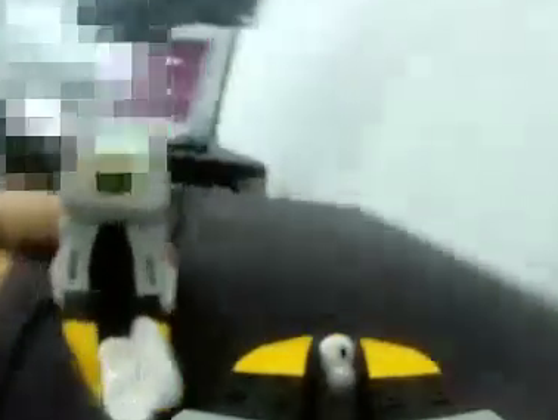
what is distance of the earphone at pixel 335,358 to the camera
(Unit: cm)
Approx. 11.1cm.

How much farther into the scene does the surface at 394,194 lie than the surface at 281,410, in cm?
Approx. 65.7cm.

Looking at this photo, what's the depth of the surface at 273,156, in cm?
Approx. 134.0cm.

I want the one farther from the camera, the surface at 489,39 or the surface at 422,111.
The surface at 422,111.

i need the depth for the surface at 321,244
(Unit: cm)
Approx. 48.4cm.

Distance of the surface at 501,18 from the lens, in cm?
Approx. 42.4cm.

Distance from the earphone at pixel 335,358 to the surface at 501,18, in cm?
Approx. 68.7cm.

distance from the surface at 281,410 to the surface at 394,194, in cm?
Approx. 71.9cm.

